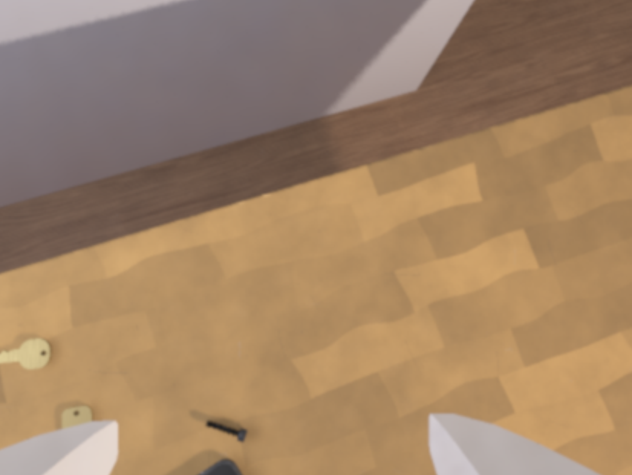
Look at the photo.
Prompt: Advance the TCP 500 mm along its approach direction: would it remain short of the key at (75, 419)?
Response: No

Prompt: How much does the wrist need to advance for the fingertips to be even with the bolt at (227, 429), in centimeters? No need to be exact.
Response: 27 cm

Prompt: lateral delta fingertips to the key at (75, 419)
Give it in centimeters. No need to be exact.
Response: Left: 16 cm

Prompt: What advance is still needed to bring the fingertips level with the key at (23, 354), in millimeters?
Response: 272 mm

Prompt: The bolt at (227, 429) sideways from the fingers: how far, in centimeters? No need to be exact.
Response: Left: 6 cm

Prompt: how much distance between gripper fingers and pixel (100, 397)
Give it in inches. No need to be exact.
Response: 13 in

